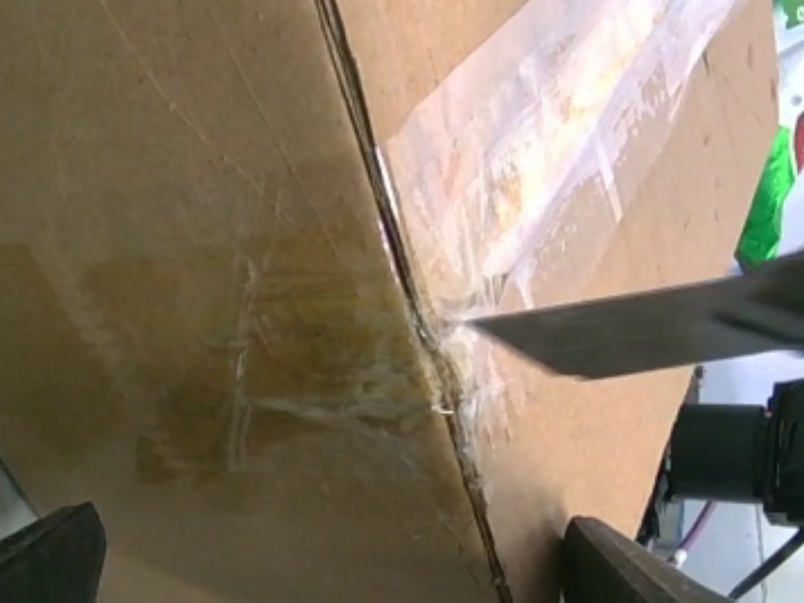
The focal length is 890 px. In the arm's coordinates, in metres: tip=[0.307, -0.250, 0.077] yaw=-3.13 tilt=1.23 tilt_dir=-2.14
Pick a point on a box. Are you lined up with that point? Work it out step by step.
Box: at (190, 156)
Spot straight below the gripper: (325, 532)
Gap right in the image ≈ -0.048 m
Gap up in the image ≈ 0.048 m
Image right, in the arm's axes = (cos(yaw), sin(yaw)) = (cos(-3.13), sin(-3.13)) = (-1.000, -0.012)
Image up, in the arm's axes = (-sin(yaw), cos(yaw)) = (0.012, -1.000)
Move = gap right × image right + gap up × image up = -0.048 × (-1.000, -0.012) + 0.048 × (0.012, -1.000) = (0.049, -0.047) m
Target = tip + move = (0.307, -0.250) + (0.049, -0.047) = (0.356, -0.297) m
Distance to move = √(0.049² + (-0.047)²) = 0.068 m
Lined up (within 0.02 m)? 0.068 ≥ 0.02, so no
